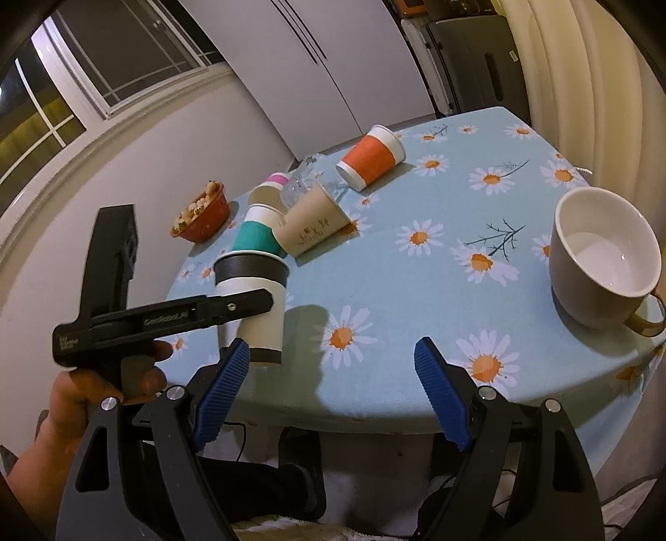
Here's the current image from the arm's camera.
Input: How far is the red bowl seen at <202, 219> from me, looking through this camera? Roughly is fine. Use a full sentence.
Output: Relative to the camera, the red bowl seen at <202, 219> sits at a depth of 0.52 m.
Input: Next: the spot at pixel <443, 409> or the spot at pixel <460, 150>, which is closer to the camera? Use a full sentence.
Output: Between the spot at pixel <443, 409> and the spot at pixel <460, 150>, the one that comes first in depth is the spot at pixel <443, 409>.
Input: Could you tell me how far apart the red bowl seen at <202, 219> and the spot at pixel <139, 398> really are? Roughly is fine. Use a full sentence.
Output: distance from the red bowl seen at <202, 219> to the spot at pixel <139, 398> is roughly 0.47 m
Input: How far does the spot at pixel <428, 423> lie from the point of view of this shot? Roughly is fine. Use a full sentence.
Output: The z-distance from the camera to the spot at pixel <428, 423> is 0.17 m.
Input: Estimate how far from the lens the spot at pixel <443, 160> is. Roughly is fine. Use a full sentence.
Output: The spot at pixel <443, 160> has a depth from the camera of 0.33 m.
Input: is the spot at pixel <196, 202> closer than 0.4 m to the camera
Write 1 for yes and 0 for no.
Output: 0
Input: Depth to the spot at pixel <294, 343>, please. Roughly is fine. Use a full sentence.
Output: The scene depth at the spot at pixel <294, 343> is 0.26 m.
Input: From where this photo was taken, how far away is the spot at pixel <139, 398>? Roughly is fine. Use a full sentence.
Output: Seen from the camera, the spot at pixel <139, 398> lies at a depth of 0.13 m.
